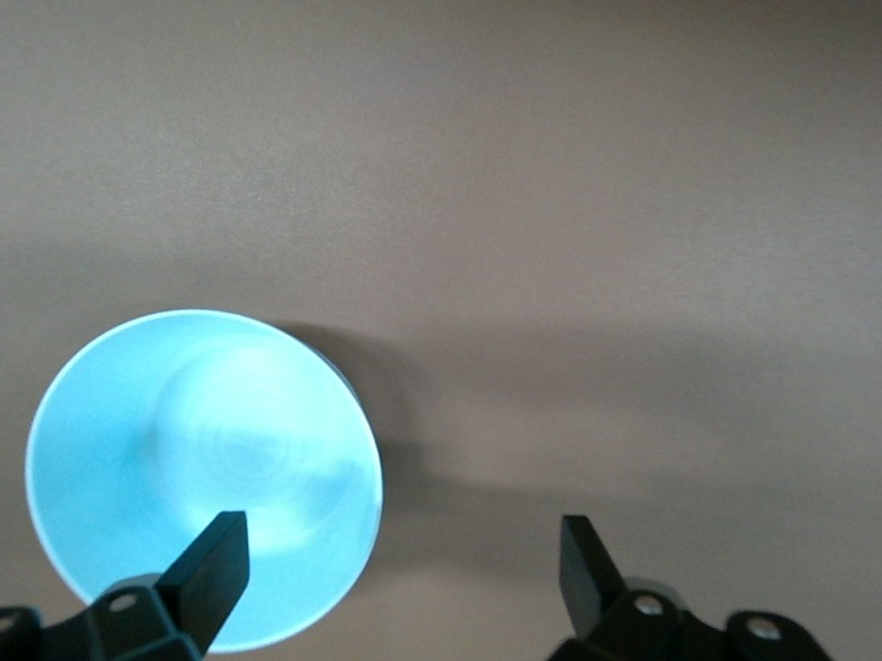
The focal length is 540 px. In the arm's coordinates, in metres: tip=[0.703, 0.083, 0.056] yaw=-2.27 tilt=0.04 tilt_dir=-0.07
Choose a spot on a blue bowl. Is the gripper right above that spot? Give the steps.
Blue bowl: at (195, 455)
Going straight down, the gripper lands at: (419, 465)
Offset right in the picture ≈ -0.092 m
Offset up in the picture ≈ 0.006 m
Picture right, in the arm's axes = (cos(yaw), sin(yaw)) = (cos(-2.27), sin(-2.27)) = (-0.644, -0.765)
Picture up, in the arm's axes = (-sin(yaw), cos(yaw)) = (0.765, -0.644)
Move = offset right × picture right + offset up × picture up = -0.092 × (-0.644, -0.765) + 0.006 × (0.765, -0.644) = (0.064, 0.067) m
New position = tip + move = (0.703, 0.083) + (0.064, 0.067) = (0.767, 0.150) m
Distance to move = √(0.064² + 0.067²) = 0.093 m
Lined up (within 0.02 m)? 0.093 ≥ 0.02, so no
